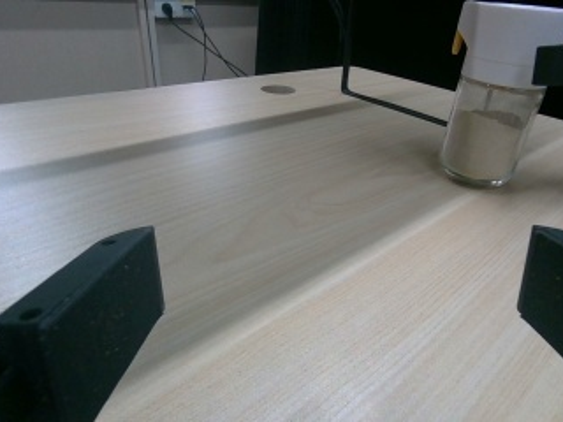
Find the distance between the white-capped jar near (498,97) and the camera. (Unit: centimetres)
28.6 centimeters
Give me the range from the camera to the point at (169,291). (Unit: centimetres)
18.5 centimeters
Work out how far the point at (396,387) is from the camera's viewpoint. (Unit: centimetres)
14.4 centimeters
